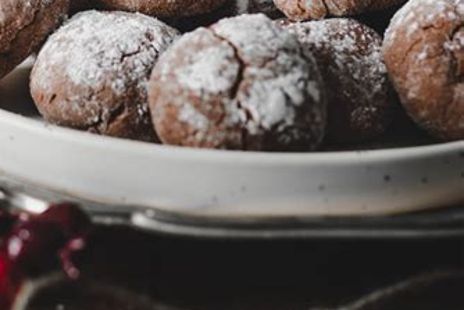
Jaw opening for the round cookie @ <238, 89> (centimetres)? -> 4.1
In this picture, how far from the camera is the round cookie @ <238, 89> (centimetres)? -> 37.0
